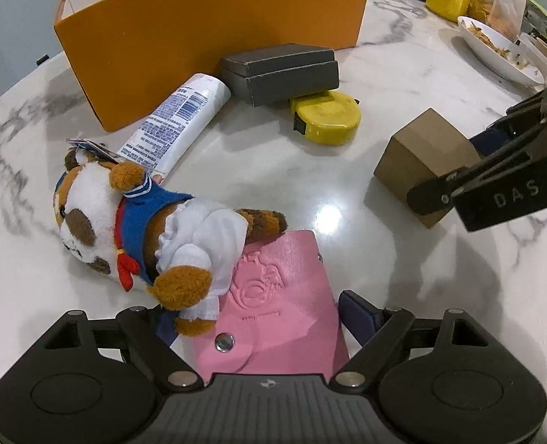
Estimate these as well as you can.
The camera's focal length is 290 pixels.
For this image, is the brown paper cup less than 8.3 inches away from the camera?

Not found

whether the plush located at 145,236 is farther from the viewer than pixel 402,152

Nope

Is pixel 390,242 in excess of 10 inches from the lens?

Nope

